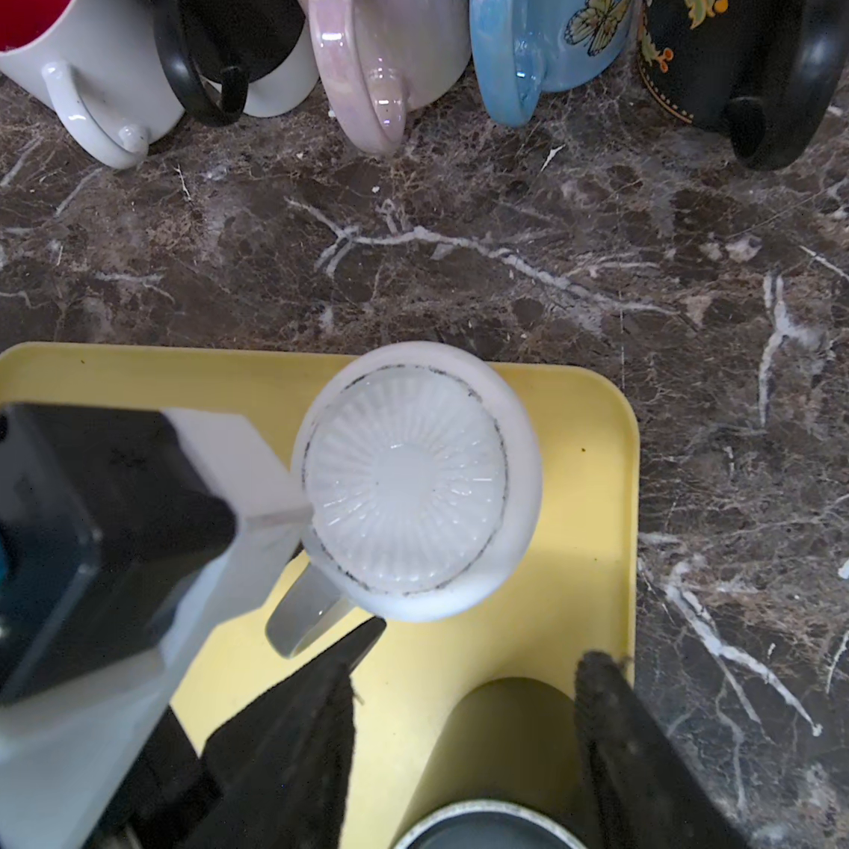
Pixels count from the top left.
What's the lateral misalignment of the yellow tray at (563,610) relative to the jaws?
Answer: Something like 4.9 cm to the right.
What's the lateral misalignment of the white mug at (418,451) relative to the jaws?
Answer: Something like 1.4 cm to the left.
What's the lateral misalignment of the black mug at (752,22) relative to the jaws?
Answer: Something like 11.9 cm to the right.
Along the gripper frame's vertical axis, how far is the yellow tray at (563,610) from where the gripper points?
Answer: It's 10.5 cm down in the gripper's frame.
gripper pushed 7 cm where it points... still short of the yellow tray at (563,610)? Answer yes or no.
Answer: yes
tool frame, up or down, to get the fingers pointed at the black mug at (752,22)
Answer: You'd move up.
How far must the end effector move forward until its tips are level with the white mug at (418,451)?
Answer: Still 8.4 cm.
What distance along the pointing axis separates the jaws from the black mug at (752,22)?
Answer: 18.1 cm in the pointing direction.
